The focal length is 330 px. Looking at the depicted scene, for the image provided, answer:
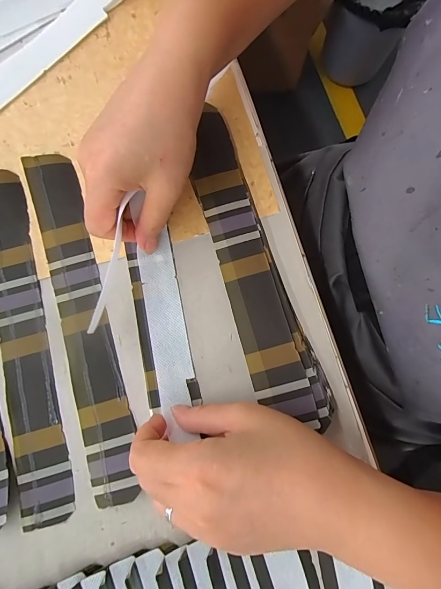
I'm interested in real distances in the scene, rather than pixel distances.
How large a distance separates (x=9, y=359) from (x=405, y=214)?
0.282 m

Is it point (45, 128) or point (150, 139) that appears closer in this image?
point (150, 139)

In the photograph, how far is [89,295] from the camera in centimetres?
24.8

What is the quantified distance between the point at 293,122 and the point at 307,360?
110.5cm

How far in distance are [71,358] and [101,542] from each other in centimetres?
12.3

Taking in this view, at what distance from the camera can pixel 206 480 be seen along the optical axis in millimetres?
158

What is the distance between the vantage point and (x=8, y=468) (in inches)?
8.75

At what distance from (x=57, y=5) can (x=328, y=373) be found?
0.381m

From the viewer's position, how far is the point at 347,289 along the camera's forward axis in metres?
0.309

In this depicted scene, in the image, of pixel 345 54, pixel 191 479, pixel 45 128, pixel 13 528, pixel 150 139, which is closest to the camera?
pixel 191 479

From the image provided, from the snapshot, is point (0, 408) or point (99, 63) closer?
point (0, 408)

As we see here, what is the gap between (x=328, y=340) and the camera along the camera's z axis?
0.782ft

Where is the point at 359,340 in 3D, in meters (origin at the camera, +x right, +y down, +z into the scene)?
(0.128, 0.042, 0.302)

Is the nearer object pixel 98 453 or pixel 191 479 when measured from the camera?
pixel 191 479

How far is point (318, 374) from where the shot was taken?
8.87 inches

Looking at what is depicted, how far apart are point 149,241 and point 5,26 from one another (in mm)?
237

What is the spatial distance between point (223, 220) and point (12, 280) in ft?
0.546

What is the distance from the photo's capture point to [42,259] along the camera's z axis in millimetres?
252

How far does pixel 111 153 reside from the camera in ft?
0.614

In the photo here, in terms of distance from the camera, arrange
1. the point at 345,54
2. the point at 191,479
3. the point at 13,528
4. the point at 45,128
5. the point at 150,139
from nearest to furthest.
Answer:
1. the point at 191,479
2. the point at 150,139
3. the point at 13,528
4. the point at 45,128
5. the point at 345,54

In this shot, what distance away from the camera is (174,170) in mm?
201

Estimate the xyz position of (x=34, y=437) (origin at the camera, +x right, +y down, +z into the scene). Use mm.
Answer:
(-130, 99, 229)

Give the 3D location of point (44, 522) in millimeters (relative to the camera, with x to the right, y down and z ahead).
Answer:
(-117, 151, 218)
